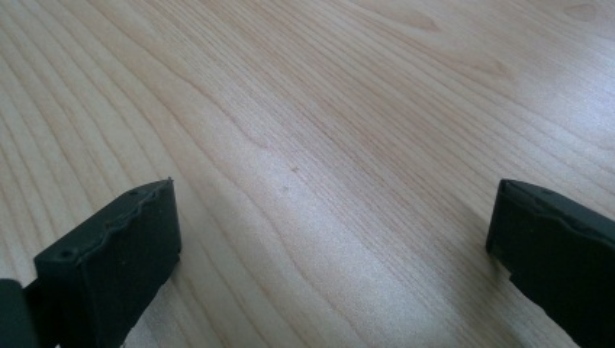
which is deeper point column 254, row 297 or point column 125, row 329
point column 254, row 297

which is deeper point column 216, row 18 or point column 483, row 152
point column 216, row 18

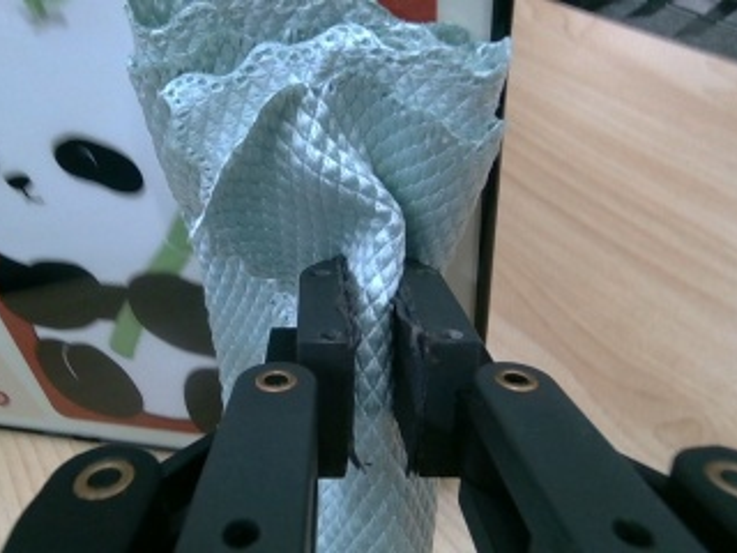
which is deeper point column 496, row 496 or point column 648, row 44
point column 648, row 44

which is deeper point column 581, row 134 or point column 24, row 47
point column 581, row 134

